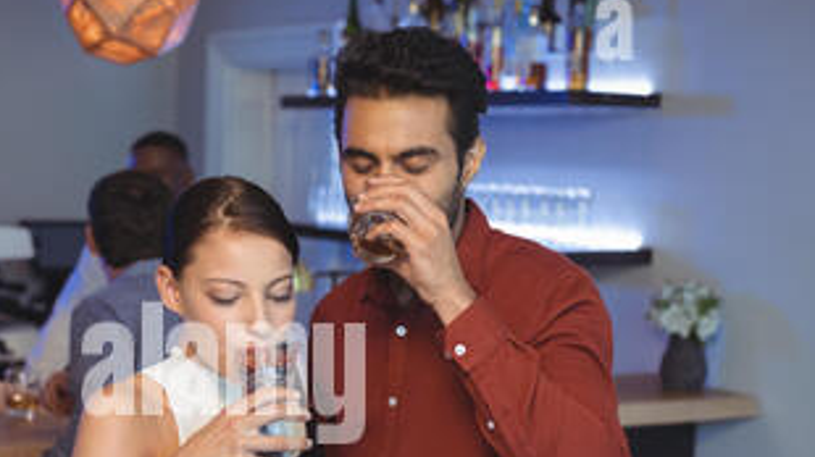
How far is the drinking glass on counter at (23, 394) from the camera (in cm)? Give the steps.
Endpoints: (21, 365), (23, 418)
Physical span ≈ 13.3 cm
Apparent span = √((23 − 21)² + (418 − 365)²) = 53 px
Focal length ≈ 1460 px
Distance = focal length × physical span ÷ apparent span = 1460 × 13.3 ÷ 53 = 366.4 cm
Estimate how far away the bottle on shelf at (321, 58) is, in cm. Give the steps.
Endpoints: (324, 29), (320, 97)
Physical span ≈ 22.1 cm
Apparent span = √((324 − 320)² + (97 − 29)²) = 68 px
Distance = focal length × physical span ÷ apparent span = 1460 × 22.1 ÷ 68 = 474.5 cm
